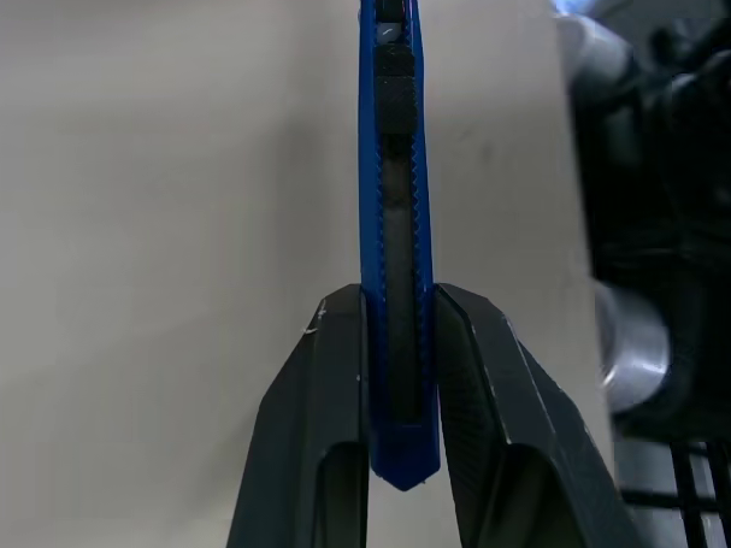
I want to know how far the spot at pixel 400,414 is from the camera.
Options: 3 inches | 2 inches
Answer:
3 inches
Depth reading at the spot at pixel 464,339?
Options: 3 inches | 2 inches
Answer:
3 inches
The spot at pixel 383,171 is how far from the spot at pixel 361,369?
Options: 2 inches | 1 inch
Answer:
2 inches
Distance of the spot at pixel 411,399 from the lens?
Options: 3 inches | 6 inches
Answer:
3 inches
